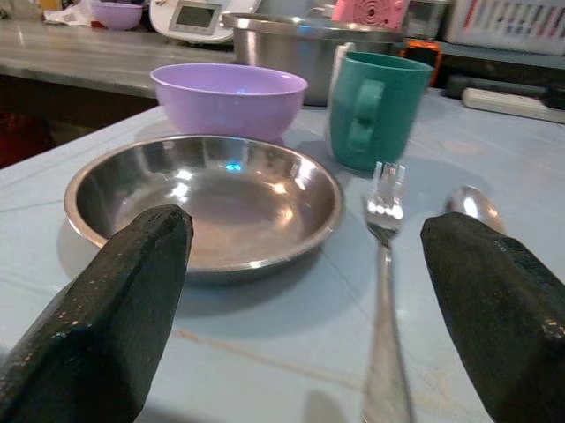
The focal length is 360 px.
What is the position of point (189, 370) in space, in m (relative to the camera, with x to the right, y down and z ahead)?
(-0.038, 0.065, 0.143)

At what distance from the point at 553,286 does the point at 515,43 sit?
0.780 meters

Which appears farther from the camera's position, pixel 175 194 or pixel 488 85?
pixel 488 85

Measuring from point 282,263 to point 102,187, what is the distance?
4.89 inches

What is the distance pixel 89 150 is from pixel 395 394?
0.312 meters

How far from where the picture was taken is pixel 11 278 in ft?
0.584

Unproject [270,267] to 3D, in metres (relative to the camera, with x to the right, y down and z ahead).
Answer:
(-0.007, 0.029, 0.173)

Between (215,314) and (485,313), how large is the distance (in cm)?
12.6

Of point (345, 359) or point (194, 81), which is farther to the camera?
point (194, 81)

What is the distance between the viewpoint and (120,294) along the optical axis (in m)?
0.060

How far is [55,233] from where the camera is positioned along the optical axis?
0.694 ft

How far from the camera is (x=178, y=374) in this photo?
0.140 meters

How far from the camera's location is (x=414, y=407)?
139 millimetres

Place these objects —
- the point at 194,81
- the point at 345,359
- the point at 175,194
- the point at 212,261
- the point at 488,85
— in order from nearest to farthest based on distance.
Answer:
the point at 345,359, the point at 212,261, the point at 175,194, the point at 194,81, the point at 488,85

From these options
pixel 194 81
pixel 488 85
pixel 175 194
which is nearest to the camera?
pixel 175 194

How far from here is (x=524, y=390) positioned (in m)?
0.061

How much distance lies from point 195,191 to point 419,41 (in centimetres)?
57.8

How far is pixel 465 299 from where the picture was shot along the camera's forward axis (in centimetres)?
7.8

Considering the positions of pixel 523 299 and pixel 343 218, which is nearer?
pixel 523 299

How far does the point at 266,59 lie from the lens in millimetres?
490

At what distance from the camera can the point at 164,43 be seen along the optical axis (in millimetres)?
883

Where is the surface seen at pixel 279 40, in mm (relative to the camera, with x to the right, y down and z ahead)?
(-7, -217, 461)

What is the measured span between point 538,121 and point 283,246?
55.3 centimetres
